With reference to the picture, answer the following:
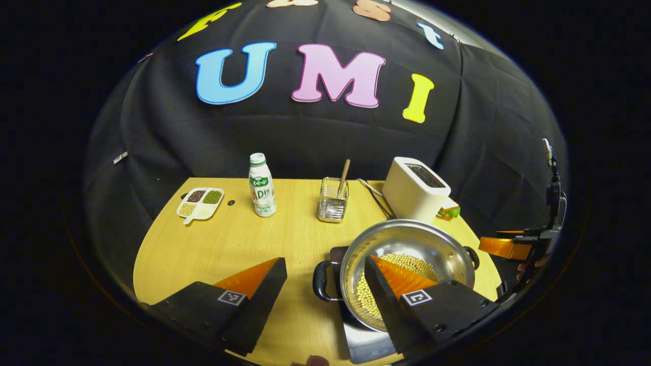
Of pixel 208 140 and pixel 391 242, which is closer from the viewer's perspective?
pixel 391 242

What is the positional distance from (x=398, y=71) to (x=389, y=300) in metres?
0.767

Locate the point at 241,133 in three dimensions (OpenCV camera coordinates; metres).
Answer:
(-0.333, -0.237, 0.565)

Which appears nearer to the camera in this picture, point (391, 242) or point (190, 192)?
point (391, 242)

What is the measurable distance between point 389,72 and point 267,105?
0.506 metres

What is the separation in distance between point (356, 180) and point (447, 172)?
0.613m

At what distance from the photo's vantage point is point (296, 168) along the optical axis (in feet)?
2.332

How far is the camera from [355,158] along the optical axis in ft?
2.384

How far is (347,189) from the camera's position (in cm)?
45.4

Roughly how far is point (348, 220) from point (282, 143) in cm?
42.8

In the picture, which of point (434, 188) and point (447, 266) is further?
point (434, 188)

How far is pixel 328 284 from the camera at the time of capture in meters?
0.279

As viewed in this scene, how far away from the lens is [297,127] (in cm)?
59.7

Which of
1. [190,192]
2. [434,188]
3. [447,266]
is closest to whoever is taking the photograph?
[447,266]

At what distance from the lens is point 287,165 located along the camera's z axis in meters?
0.695

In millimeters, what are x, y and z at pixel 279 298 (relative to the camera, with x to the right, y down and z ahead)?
(-90, 259, 244)

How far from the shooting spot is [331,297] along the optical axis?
0.252 meters

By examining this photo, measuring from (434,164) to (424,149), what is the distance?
0.547ft

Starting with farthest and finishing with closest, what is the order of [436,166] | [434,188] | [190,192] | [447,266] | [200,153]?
[436,166] > [200,153] > [190,192] > [434,188] > [447,266]

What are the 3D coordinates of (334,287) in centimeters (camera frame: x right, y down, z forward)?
(2.1, 23.8, 27.2)

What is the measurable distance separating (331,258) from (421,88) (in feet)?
2.717

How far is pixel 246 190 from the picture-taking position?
1.841 ft

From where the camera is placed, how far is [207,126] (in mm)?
496
